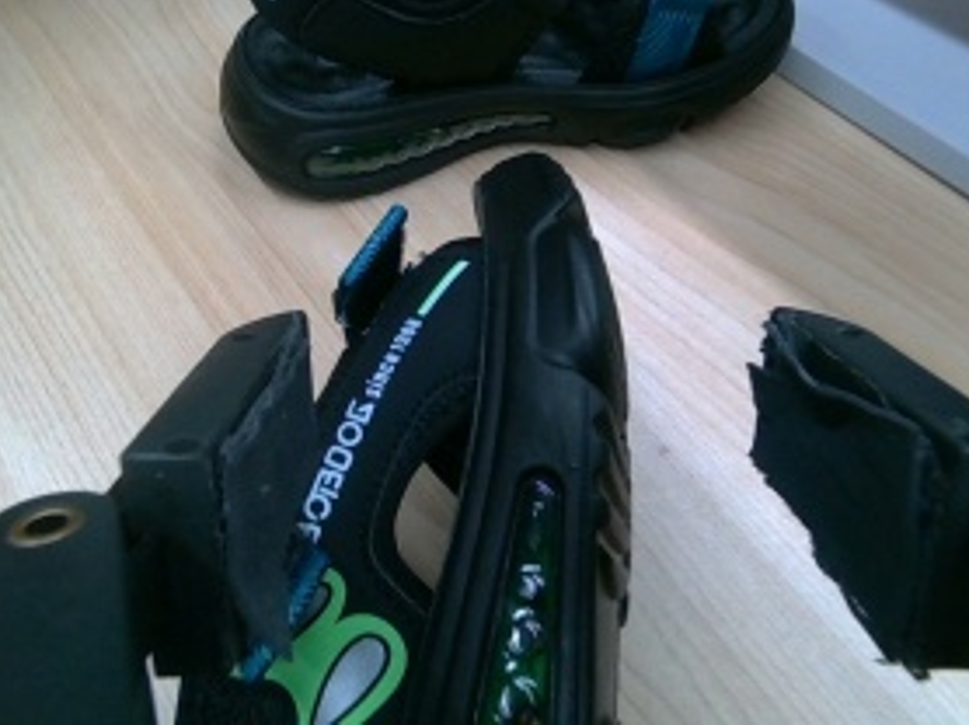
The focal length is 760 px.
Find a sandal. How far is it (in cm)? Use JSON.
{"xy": [409, 60], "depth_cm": 21.5}
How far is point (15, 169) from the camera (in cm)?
24.6
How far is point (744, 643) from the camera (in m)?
0.175
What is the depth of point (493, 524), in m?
0.108
